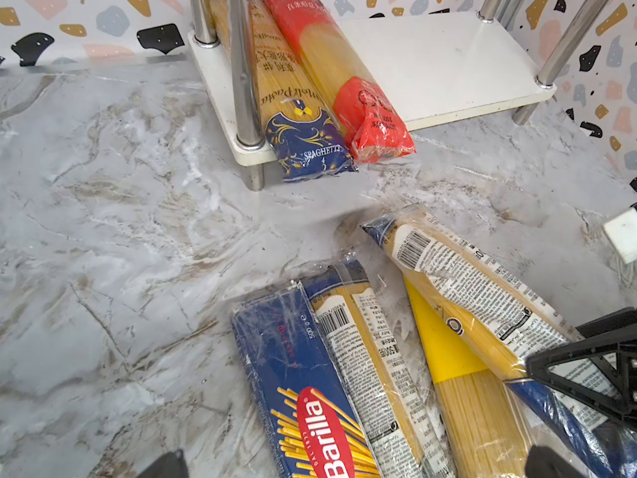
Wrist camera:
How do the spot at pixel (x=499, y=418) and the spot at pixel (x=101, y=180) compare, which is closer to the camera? The spot at pixel (x=499, y=418).
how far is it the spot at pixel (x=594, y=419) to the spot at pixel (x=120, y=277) 425 millimetres.
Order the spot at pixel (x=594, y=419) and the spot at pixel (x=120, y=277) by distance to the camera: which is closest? The spot at pixel (x=594, y=419).
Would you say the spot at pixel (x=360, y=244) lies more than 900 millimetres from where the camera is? No.
